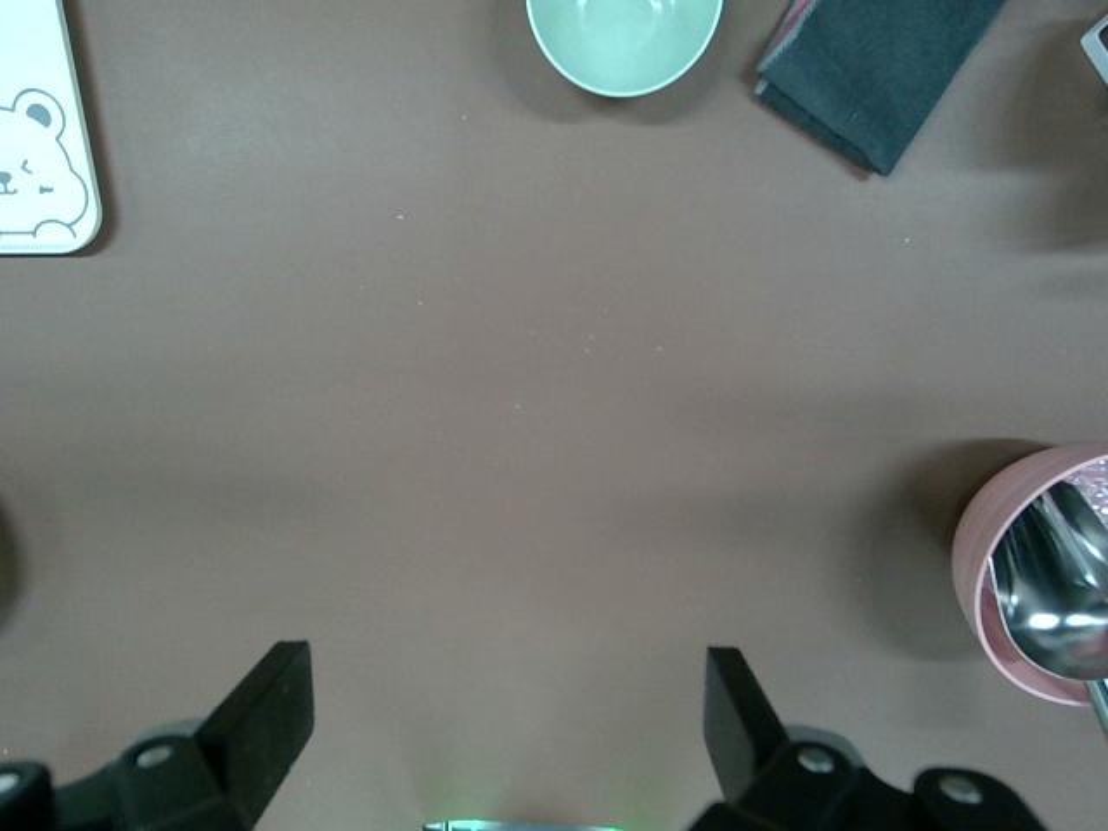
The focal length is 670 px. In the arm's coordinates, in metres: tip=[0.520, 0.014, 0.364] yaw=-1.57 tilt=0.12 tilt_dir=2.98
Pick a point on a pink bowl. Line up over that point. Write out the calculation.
Pink bowl: pixel (1022, 483)
Where the gripper would land: (548, 384)
Gap right in the picture ≈ 0.326 m
Gap up in the picture ≈ -0.056 m
Picture right, in the arm's axes = (cos(yaw), sin(yaw)) = (cos(-1.57), sin(-1.57)) = (0.001, -1.000)
Picture up, in the arm's axes = (-sin(yaw), cos(yaw)) = (1.000, 0.001)
Move = gap right × picture right + gap up × picture up = 0.326 × (0.001, -1.000) + (-0.056) × (1.000, 0.001) = (-0.056, -0.326) m
Goal = tip + move = (0.520, 0.014) + (-0.056, -0.326) = (0.464, -0.312) m
Length of the move = √((-0.056)² + (-0.326)²) = 0.331 m
Already lined up (within 0.02 m)? 0.331 ≥ 0.02, so no
